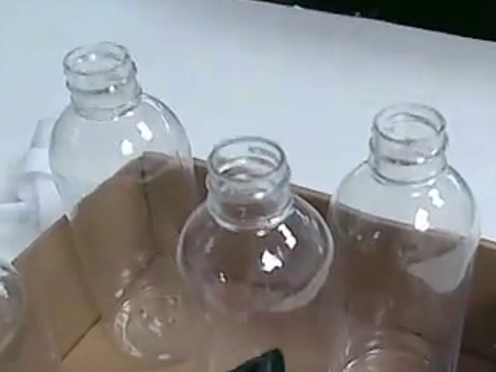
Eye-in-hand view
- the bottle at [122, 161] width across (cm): 4.0
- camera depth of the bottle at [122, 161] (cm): 20.4
